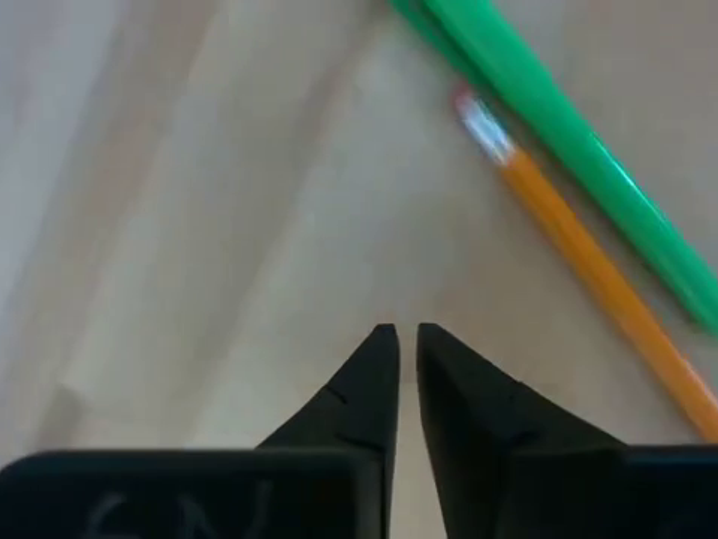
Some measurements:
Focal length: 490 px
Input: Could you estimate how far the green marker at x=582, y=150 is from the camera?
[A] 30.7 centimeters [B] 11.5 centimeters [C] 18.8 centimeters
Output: B
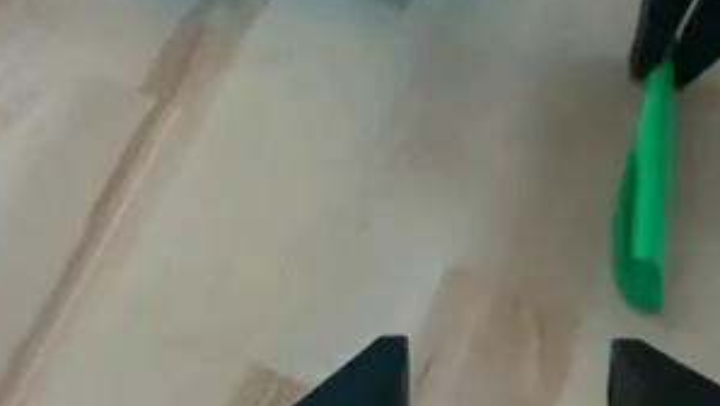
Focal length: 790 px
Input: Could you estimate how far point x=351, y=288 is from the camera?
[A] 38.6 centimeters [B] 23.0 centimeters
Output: B
